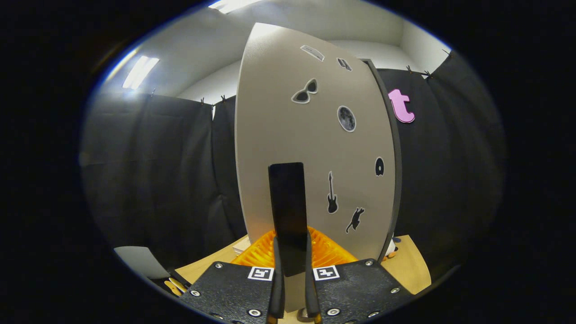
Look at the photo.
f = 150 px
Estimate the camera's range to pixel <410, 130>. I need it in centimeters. 59.7 centimetres.
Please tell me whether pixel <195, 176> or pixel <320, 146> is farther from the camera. Pixel <195, 176>.
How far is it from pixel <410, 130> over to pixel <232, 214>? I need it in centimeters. 135.2 centimetres.
